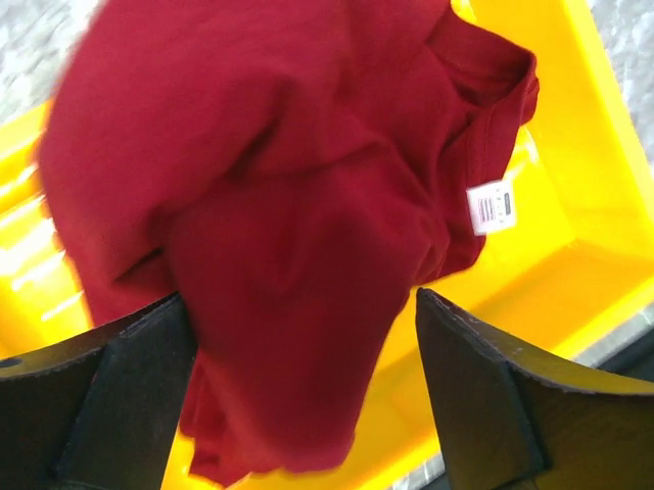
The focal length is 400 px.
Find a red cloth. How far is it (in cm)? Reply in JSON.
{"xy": [267, 158], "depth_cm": 13.6}
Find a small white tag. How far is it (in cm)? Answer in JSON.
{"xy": [492, 201], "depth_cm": 20.6}
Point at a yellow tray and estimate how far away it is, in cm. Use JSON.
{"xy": [557, 280], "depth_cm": 27.5}
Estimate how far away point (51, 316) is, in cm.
22.9
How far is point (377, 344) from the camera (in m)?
0.148
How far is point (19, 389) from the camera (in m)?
0.061
